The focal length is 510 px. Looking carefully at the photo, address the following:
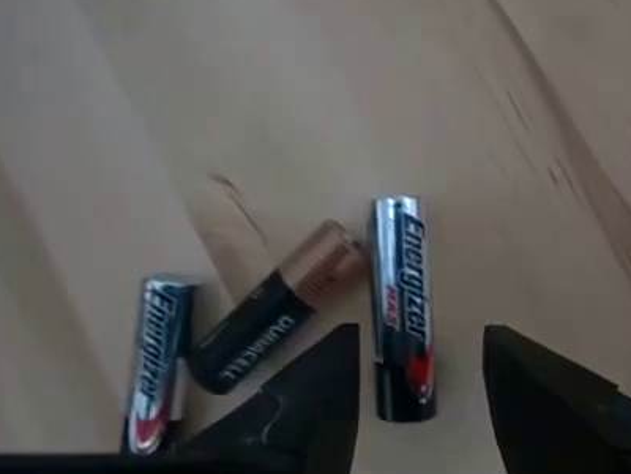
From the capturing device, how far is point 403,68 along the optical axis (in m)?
0.122

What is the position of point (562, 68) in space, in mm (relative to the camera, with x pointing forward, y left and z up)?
(111, -56, 38)

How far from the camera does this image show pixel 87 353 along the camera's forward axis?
0.482ft

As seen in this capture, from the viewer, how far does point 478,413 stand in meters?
0.115

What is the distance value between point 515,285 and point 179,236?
0.086 meters

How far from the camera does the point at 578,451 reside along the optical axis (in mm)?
62

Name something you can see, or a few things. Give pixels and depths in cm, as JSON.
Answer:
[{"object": "copper-topped battery", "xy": [267, 316], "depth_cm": 11.9}]

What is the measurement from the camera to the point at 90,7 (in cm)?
14.8

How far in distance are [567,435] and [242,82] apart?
109mm

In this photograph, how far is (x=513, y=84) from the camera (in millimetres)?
114

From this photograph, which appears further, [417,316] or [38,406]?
[38,406]

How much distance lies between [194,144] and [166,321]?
46 millimetres

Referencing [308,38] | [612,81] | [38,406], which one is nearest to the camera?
[612,81]

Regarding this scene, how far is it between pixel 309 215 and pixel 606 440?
0.282 feet

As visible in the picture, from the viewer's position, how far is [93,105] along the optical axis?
14.7 centimetres

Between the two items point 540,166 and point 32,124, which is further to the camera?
point 32,124

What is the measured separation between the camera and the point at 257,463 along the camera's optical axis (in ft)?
0.130

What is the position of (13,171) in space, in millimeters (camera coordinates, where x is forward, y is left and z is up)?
(155, 84, 18)
